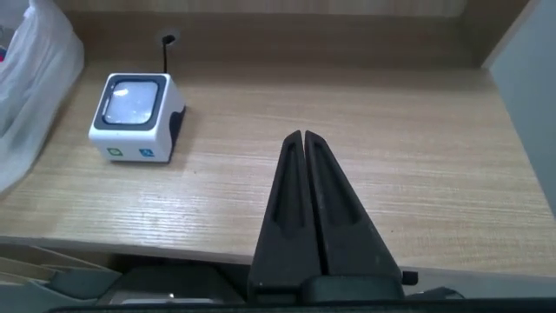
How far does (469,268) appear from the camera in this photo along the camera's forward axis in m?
0.317

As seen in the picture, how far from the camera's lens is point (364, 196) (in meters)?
0.351

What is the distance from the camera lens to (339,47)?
49.6 centimetres

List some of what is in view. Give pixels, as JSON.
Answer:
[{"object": "scanner", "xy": [135, 117]}]

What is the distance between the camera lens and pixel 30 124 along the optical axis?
0.409 metres

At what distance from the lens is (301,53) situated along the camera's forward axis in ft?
1.617

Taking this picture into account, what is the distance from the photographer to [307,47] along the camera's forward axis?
50.0 cm

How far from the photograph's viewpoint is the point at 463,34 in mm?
519

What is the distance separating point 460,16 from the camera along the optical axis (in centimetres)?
53.5
